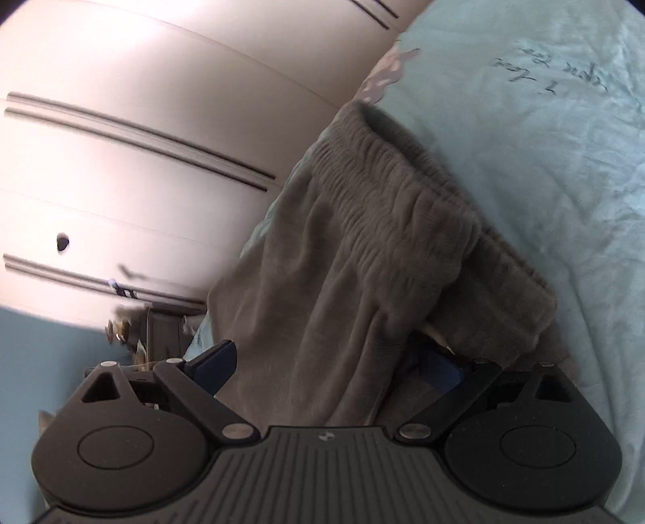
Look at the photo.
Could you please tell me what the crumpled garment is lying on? The garment is lying on a light blue bed cover.
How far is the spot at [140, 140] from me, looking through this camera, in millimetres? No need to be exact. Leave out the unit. 848
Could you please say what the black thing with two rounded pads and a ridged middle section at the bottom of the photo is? It is the robot's gripper.
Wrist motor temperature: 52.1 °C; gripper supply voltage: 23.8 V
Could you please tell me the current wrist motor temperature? The wrist motor temperature is 52.1 °C.
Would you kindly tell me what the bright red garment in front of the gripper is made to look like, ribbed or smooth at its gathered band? It's grey-brown, not red; the band looks ribbed.
